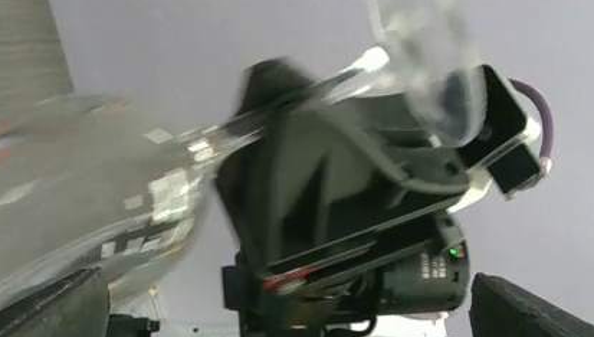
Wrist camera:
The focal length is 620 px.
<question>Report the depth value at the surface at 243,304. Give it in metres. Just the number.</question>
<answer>0.394</answer>
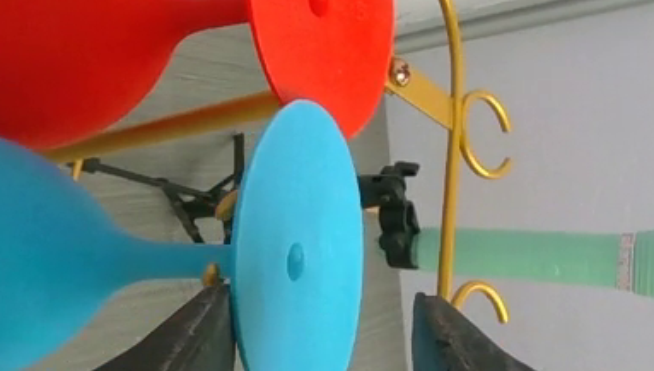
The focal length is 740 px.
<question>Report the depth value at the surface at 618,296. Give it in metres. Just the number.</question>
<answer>0.808</answer>
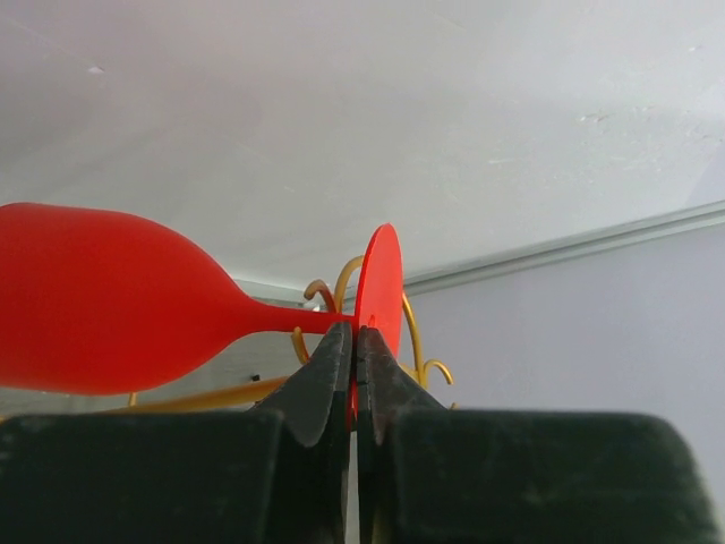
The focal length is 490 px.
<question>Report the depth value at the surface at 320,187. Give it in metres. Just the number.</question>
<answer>0.433</answer>
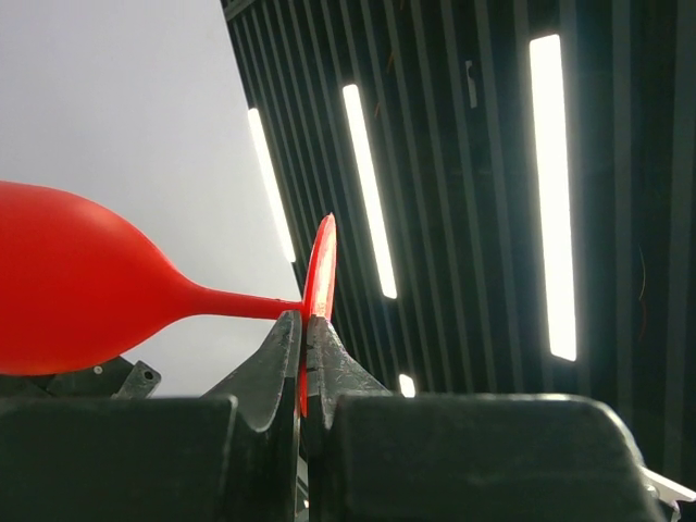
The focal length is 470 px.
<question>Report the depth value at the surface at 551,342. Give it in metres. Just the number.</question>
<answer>1.962</answer>
